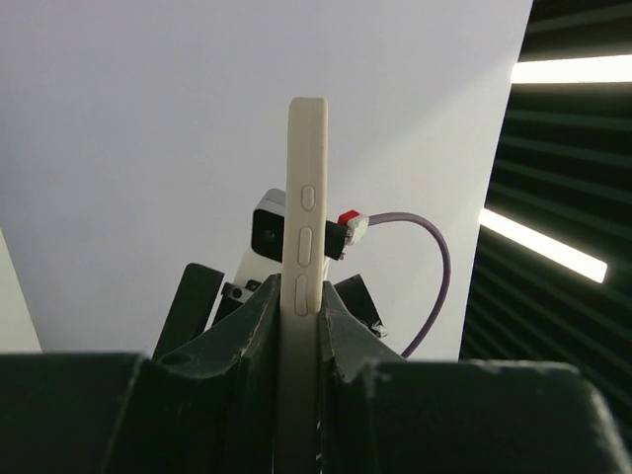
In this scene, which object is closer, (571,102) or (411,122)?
(411,122)

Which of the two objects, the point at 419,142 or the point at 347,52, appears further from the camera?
the point at 419,142

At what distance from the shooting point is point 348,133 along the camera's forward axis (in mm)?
741

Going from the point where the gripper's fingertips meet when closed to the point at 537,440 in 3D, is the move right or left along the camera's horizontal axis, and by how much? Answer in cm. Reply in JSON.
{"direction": "right", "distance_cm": 2.2}

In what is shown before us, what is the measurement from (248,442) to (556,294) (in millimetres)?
2576

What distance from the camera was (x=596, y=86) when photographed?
179.5 cm

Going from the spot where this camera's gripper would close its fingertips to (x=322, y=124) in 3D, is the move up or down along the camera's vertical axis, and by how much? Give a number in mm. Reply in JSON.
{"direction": "up", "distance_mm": 52}

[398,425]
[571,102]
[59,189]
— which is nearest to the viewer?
[398,425]

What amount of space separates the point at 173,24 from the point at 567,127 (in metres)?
2.075

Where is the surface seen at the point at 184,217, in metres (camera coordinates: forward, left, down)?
(0.694, 0.232, -0.042)

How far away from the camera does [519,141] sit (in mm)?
2308

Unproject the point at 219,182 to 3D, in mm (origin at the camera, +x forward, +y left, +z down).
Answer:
(693, 168, -106)

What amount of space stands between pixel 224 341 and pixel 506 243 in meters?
2.785

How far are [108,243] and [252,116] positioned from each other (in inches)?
13.08

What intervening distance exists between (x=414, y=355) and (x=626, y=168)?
1.460m

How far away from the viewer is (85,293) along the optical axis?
0.685 meters

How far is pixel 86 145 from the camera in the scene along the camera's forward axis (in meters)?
0.602

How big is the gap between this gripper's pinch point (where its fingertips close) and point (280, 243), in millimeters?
108

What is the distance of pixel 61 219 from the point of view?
0.628 meters

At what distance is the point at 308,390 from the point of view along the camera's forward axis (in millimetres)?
106

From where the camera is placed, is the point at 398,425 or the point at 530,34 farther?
the point at 530,34

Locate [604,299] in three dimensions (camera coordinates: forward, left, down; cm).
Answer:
(192.2, -145.8, 29.2)

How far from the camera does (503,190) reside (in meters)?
2.508

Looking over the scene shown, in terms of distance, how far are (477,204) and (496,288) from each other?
2.062m

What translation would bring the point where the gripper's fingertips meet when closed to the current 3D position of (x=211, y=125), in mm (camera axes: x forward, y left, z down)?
(504, 167, -212)

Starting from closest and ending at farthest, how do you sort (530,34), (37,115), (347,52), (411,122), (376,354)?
(376,354) → (37,115) → (347,52) → (411,122) → (530,34)

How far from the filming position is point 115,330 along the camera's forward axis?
729 millimetres
